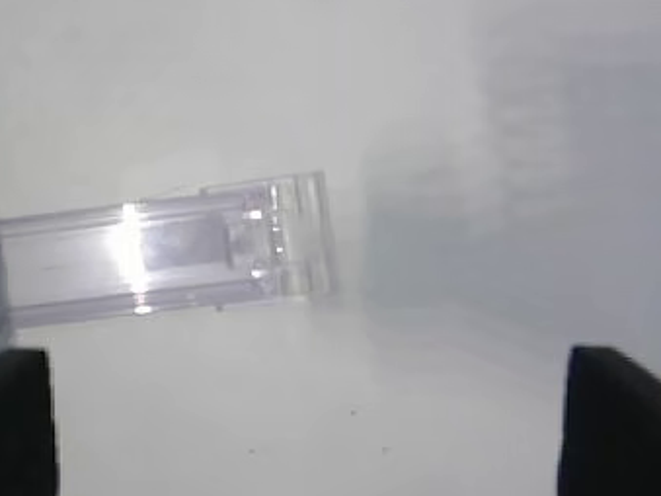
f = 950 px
### distance from camera to the spot at (482, 272)? (Unit: metres)
0.292

### Is the spot at (490, 88) less than 0.6 m from the camera?
yes

### What depth would a depth sensor at the camera report for the spot at (100, 20)? (Unit: metres)
0.289

### The spot at (194, 49) is less than 0.4 m from camera, true?
yes

